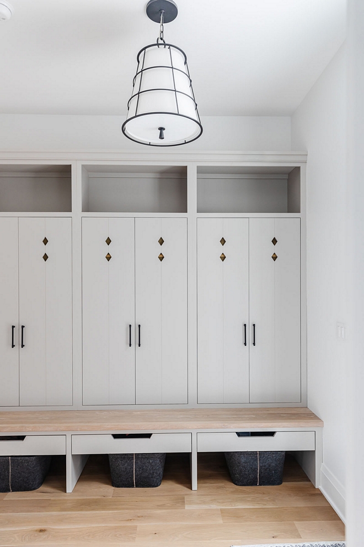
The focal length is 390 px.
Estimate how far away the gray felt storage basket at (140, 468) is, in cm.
263.3
